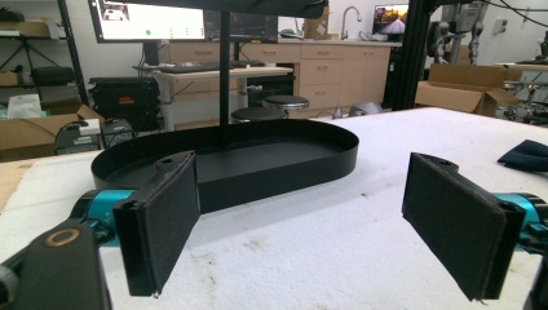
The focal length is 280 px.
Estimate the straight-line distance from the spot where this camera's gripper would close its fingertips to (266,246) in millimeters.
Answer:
120

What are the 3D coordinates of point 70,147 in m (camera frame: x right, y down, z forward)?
(-0.996, -0.036, 1.360)

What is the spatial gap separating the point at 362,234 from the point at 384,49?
303.6cm

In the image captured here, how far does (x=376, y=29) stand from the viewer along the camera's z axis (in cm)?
326.8

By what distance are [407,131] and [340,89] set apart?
2.221 meters

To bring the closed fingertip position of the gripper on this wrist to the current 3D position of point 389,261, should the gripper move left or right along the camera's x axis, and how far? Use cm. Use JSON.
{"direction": "right", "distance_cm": 7.4}

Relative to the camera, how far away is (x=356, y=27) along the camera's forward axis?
317.6 cm

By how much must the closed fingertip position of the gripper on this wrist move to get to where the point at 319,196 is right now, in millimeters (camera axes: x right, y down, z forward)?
(39, 37, 183)

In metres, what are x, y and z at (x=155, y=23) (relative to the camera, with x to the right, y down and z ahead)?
(-0.670, -0.744, 1.576)

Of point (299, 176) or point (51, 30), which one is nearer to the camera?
point (299, 176)

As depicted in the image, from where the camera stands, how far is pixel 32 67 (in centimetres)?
249.4

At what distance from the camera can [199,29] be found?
5.731ft

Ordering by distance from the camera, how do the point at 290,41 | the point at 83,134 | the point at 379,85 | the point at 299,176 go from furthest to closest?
the point at 379,85 → the point at 290,41 → the point at 83,134 → the point at 299,176

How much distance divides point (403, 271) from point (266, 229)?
0.107m

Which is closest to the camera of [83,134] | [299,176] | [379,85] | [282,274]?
[282,274]

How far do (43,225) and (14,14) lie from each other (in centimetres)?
305.4

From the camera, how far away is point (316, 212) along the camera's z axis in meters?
0.265

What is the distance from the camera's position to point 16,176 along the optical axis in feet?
1.080

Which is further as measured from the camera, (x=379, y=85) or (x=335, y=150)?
(x=379, y=85)

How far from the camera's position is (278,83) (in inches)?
92.19

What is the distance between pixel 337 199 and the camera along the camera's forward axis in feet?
0.958

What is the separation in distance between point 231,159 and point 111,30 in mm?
1486

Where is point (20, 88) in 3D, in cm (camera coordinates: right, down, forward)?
(-221.4, -58.3, 242.6)

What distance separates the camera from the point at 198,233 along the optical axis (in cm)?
22.7

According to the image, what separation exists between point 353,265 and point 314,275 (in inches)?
1.21

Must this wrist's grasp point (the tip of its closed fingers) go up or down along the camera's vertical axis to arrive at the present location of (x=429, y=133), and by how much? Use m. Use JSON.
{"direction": "up", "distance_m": 0.052}

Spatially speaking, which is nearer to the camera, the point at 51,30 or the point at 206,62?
the point at 206,62
